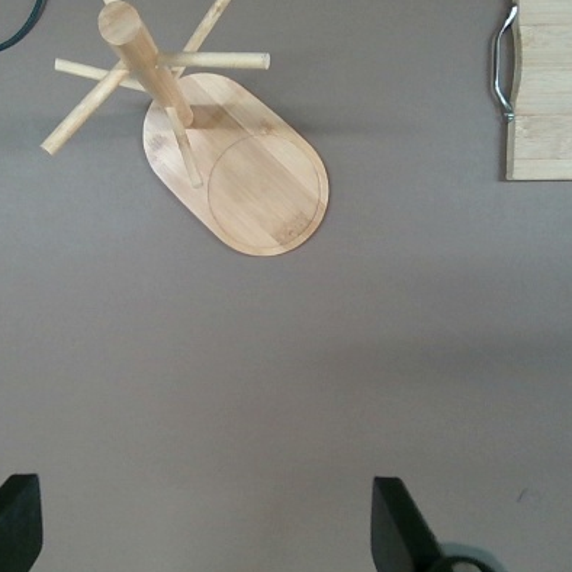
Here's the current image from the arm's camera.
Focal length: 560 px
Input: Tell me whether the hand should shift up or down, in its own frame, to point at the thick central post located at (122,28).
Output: up
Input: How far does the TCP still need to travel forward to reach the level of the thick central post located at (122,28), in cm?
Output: 16.9 cm
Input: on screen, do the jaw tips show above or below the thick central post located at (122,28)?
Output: below
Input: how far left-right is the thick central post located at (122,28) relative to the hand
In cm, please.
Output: left by 5.7 cm
